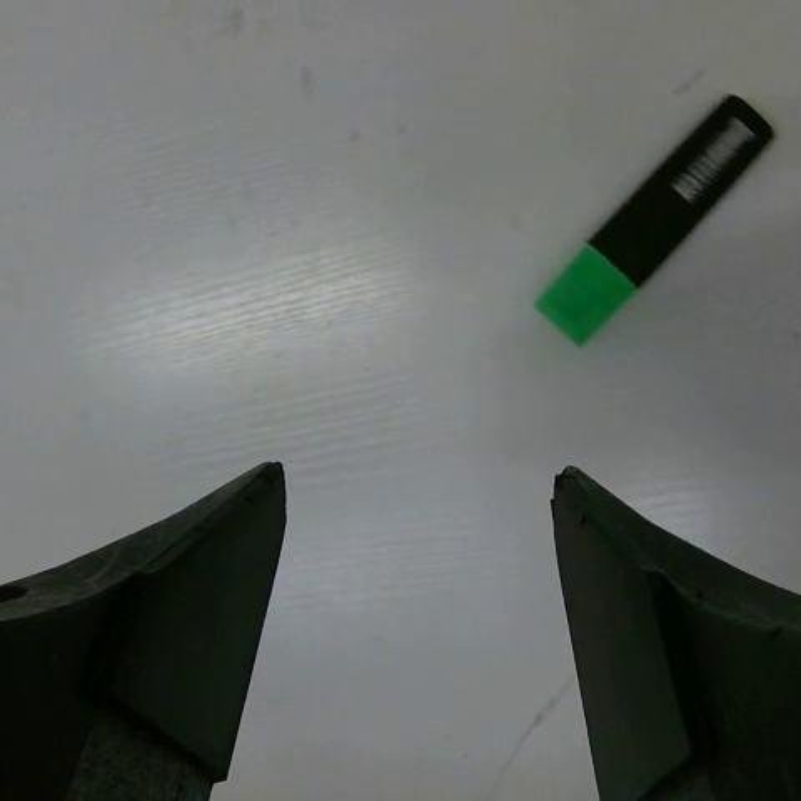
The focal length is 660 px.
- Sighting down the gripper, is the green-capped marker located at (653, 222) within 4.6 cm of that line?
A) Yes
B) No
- B)
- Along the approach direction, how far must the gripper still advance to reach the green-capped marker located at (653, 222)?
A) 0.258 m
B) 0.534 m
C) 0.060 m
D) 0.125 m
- D)
